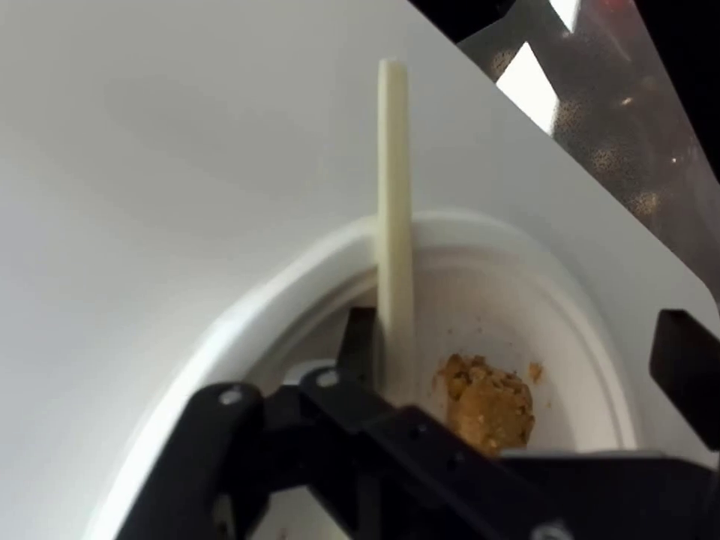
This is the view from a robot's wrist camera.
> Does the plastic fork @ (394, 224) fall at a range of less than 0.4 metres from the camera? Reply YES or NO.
YES
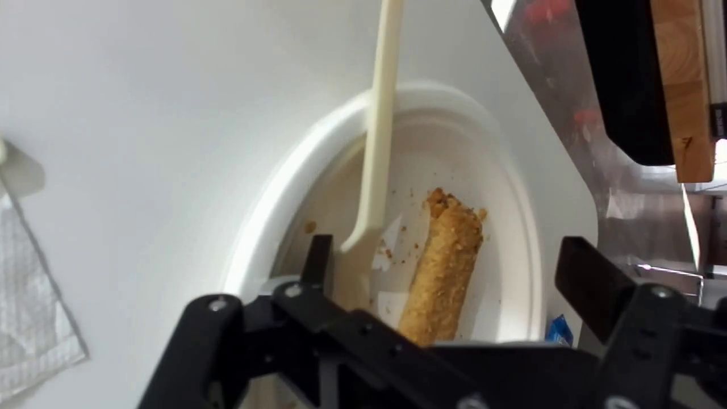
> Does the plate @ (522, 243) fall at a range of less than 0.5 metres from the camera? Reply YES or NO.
YES
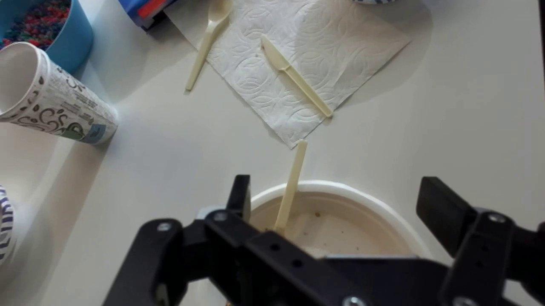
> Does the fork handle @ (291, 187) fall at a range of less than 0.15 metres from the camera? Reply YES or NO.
NO
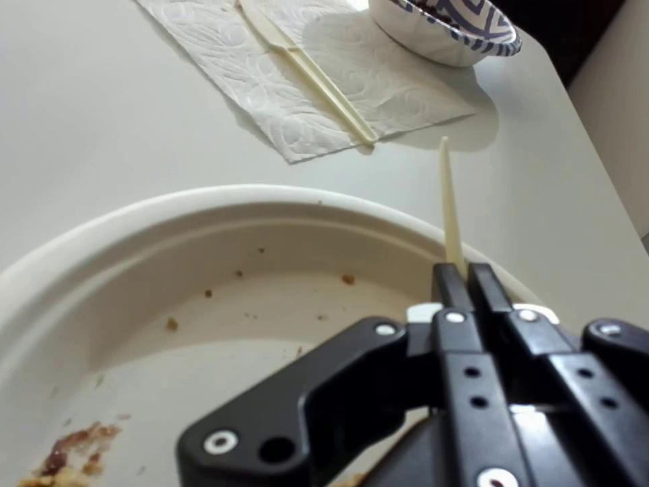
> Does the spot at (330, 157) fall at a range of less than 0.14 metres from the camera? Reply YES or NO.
NO
